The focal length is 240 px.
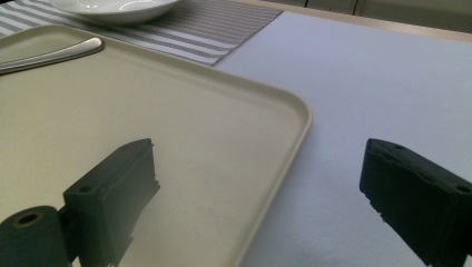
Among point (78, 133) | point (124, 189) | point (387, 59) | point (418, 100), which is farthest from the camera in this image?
point (387, 59)

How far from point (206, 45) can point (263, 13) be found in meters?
0.132

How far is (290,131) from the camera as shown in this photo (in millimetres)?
188

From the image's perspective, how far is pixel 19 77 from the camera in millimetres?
249

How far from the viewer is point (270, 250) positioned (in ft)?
0.426

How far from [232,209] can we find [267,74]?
5.94 inches

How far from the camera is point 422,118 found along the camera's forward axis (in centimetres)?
19.9

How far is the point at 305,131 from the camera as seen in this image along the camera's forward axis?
17.5cm

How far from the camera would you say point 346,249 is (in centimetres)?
13.0

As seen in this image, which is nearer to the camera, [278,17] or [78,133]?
[78,133]

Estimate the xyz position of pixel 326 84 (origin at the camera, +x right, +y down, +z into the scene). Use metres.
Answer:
(0.089, -0.048, 0.236)

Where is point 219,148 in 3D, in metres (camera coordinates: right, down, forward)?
(-0.011, 0.011, 0.177)

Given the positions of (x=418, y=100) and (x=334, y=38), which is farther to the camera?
(x=334, y=38)

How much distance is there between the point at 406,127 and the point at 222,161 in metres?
0.149

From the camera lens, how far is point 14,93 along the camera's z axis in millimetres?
229

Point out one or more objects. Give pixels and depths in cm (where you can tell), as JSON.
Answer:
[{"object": "pale blue tabletop", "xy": [378, 78], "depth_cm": 24.1}, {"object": "striped placemat", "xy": [222, 28], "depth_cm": 32.9}, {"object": "white plate", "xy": [110, 9]}]

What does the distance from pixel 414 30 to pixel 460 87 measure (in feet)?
0.767

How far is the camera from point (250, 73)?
0.249m
